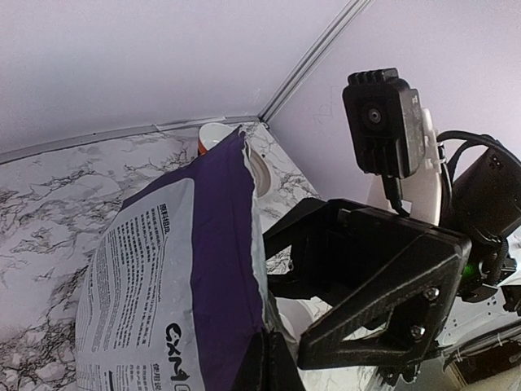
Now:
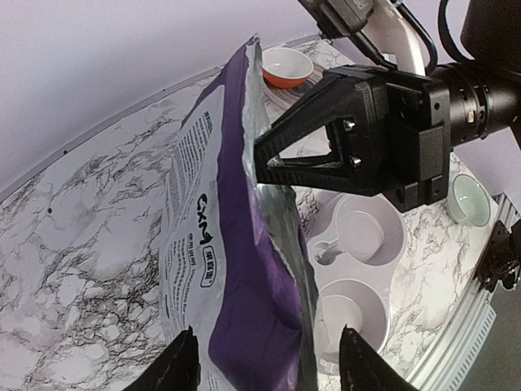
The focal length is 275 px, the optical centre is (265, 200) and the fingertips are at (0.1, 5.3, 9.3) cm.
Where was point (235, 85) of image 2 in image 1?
[222, 196]
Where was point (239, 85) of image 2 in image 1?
[229, 199]
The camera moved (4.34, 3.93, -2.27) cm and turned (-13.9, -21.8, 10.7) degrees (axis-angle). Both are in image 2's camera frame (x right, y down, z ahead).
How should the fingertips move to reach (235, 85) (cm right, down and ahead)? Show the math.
Match in image 1: (222, 196)
Lens distortion: small
Corrected for the turn = (222, 196) rotated by (13.9, 21.8, -10.7) degrees = (322, 125)
Shift in x = 322 - 235 = 87 px
Pixels from centre = 322 - 265 = 57 px
Depth = (focal length * move right - pixels from centre * move ahead) / shift = (275 * 4.34 - 57 * (-2.27)) / 87 = (1193.5 - (-129.39)) / 87 = 1322.89 / 87 = 15.2 cm
Right of the camera ≈ -1.8 cm
Down from the camera ≈ -6.8 cm
From the fingertips = (right, down, depth) - fingertips = (-1.8, -6.8, 15.2) - (0.1, 5.3, 9.3) = (-1.9, -12.1, 5.9) cm
Between the fingers? no
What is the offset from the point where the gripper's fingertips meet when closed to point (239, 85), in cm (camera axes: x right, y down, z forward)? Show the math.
Match in image 1: (229, 199)
Lens distortion: small
Corrected for the turn = (229, 199) rotated by (13.9, 21.8, -10.7) degrees = (330, 127)
Shift in x = 330 - 239 = 91 px
Pixels from centre = 330 - 265 = 65 px
Depth = (focal length * move right - pixels from centre * move ahead) / shift = (275 * 4.34 - 65 * (-2.27)) / 91 = (1193.5 - (-147.55)) / 91 = 1341.05 / 91 = 14.7 cm
Right of the camera ≈ -1.5 cm
Down from the camera ≈ -6.5 cm
From the fingertips = (right, down, depth) - fingertips = (-1.5, -6.5, 14.7) - (0.1, 5.3, 9.3) = (-1.6, -11.8, 5.4) cm
Between the fingers? no
